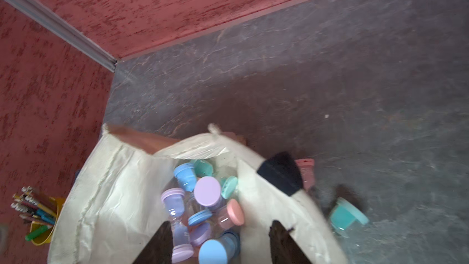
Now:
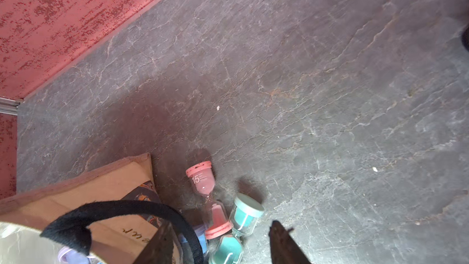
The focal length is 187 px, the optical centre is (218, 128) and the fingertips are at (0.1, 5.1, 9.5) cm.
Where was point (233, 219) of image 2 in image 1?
[330, 219]
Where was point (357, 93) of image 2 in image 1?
out of view
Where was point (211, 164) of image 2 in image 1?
[313, 163]
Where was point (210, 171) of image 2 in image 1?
[314, 169]
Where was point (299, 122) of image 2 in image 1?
[418, 152]
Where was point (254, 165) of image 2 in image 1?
[357, 177]
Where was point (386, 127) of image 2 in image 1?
out of view
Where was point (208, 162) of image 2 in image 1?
[313, 160]
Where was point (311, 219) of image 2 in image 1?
[414, 245]
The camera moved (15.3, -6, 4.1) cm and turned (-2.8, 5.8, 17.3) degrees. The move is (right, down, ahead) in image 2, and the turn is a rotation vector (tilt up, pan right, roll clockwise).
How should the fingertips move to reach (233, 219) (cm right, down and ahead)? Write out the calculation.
Same point in image 1: (330, 219)
Lens distortion: small
Corrected for the turn = (330, 219) rotated by (2.8, -5.8, -17.3) degrees = (323, 172)
Parallax in x = 323 - 233 = 90 px
Pixels from centre = 323 - 218 = 105 px
Depth = (focal length * move right - pixels from centre * move ahead) / parallax = (187 * 15.3 - 105 * 4.1) / 90 = (2861.1 - 430.5) / 90 = 2430.6 / 90 = 27.0 cm
Right of the camera ~ 2.3 cm
Down from the camera ~ 12.3 cm
From the fingertips = (right, down, depth) - fingertips = (2.3, 12.3, 27.0) - (0.1, 5.1, 9.5) = (2.2, 7.2, 17.5) cm
If I closed now, would that point be between the fingertips? no
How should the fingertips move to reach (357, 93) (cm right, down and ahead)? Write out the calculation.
Same point in image 1: out of view, so can't triangulate
Depth by eye ~ 25.4 cm
Right of the camera ~ 19.0 cm
Down from the camera ~ -4.4 cm
From the fingertips = (right, down, depth) - fingertips = (19.0, -4.4, 25.4) - (0.1, 5.1, 9.5) = (18.9, -9.5, 15.9) cm
If I closed now, would that point be between the fingertips? no
